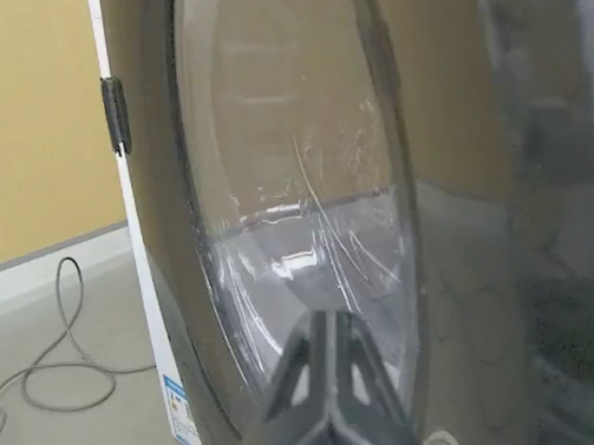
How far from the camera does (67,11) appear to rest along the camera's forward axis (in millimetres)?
1088

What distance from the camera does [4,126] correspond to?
3.471 ft

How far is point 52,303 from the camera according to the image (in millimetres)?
1139

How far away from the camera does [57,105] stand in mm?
1118

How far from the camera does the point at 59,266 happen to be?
3.952ft

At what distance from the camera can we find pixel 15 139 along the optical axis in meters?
1.078

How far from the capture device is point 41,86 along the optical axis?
42.86 inches

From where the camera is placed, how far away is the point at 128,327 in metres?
1.056

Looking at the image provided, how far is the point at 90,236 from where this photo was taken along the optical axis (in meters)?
1.240
